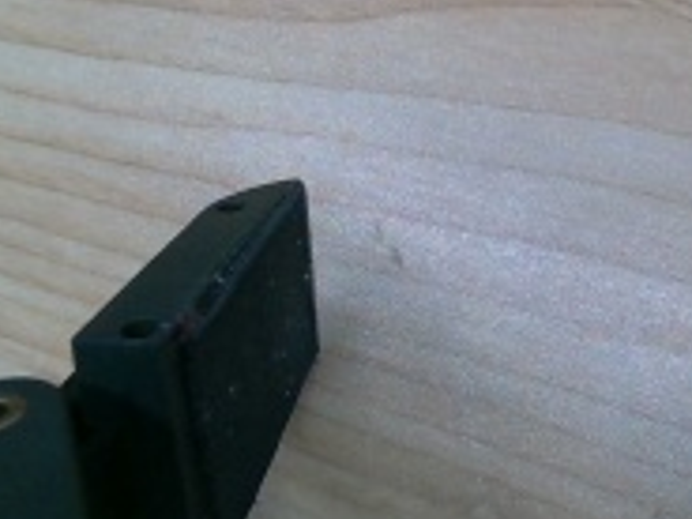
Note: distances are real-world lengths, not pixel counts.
1. Tell me how far it is between the point at (415, 201) and the point at (54, 39).
2.6 inches
2. Tell me which of the point at (54, 39) and the point at (423, 505) is more distant from the lens.
the point at (54, 39)
3. When you look at this picture and think about how far things are from the camera, which would you say is nearer, the point at (193, 517) or the point at (415, 201)?
the point at (193, 517)
4. Of the point at (178, 513) and the point at (107, 141), which has the smaller depth?
the point at (178, 513)
5. So is the point at (411, 456) further from the camera than 2.1 inches, would you say?
yes
6. Work out how far the point at (411, 456) is from the point at (178, 513).
1.4 inches
7. what's the real distance the point at (107, 141) to the point at (423, 505)
2.7 inches
